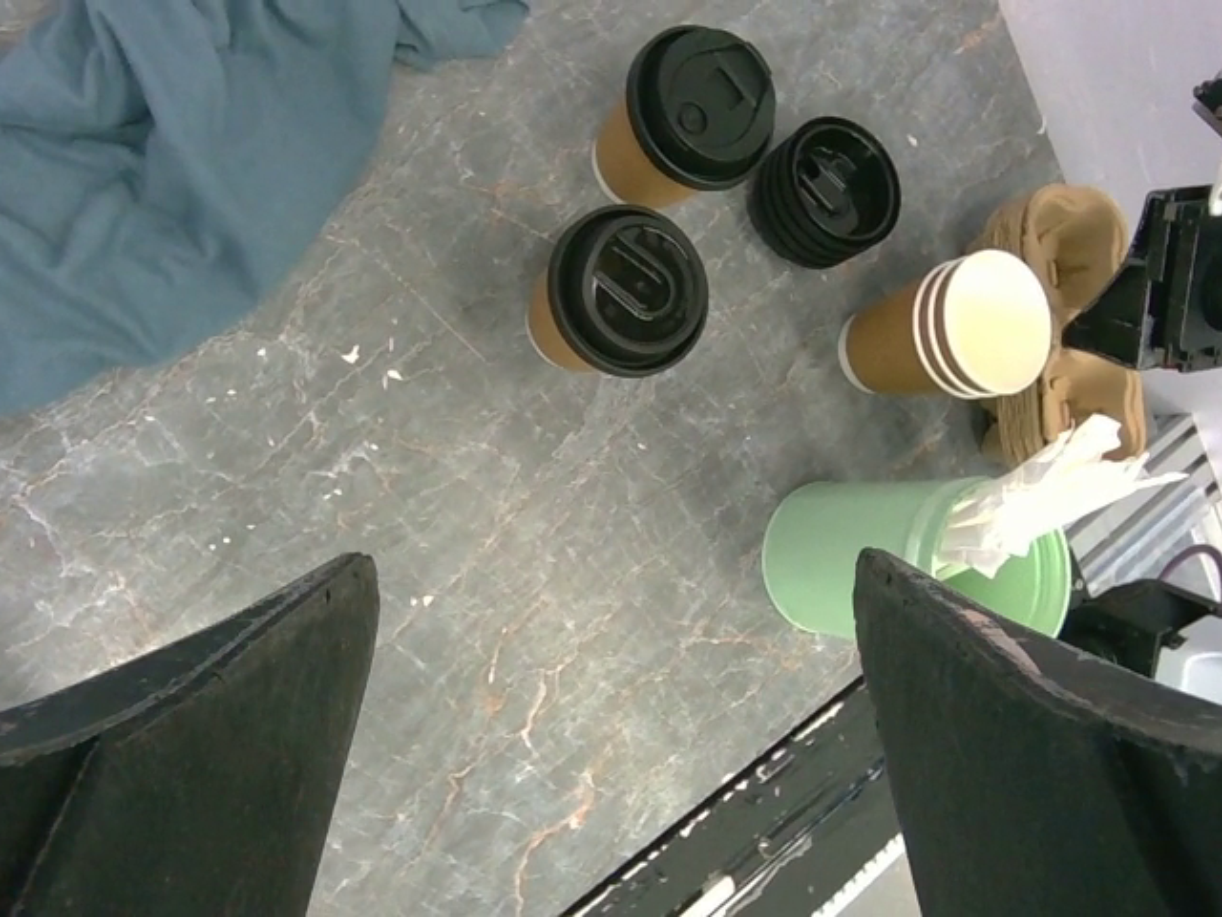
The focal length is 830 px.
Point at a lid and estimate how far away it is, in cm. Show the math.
Location: (701, 77)
Edges: (631, 107), (774, 107)
Apparent span = 774 - 631 = 143 px
Real span ≈ 8.0 cm
Distance from the camera = focal length × real span / apparent span = 830 × 8.0 / 143 = 46.4 cm
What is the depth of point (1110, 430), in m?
0.389
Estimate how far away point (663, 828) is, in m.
0.526
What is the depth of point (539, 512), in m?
0.499
